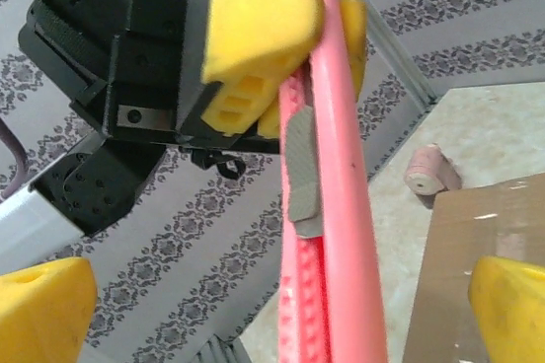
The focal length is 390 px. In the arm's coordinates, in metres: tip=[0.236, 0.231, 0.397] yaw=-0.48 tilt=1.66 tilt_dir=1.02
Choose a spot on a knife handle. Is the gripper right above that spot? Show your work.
Knife handle: pixel (335, 185)
Where the gripper would land: (307, 301)
Gap right in the image ≈ 0.022 m
Gap up in the image ≈ 0.007 m
Image right, in the arm's axes = (cos(yaw), sin(yaw)) = (cos(-0.48), sin(-0.48)) = (0.887, -0.462)
Image up, in the arm's axes = (-sin(yaw), cos(yaw)) = (0.462, 0.887)
Move = gap right × image right + gap up × image up = 0.022 × (0.887, -0.462) + 0.007 × (0.462, 0.887) = (0.023, -0.004) m
New position = tip + move = (0.236, 0.231) + (0.023, -0.004) = (0.259, 0.227) m
Length of the move = √(0.023² + (-0.004)²) = 0.023 m
Lined up (within 0.02 m)? 0.023 ≥ 0.02, so no
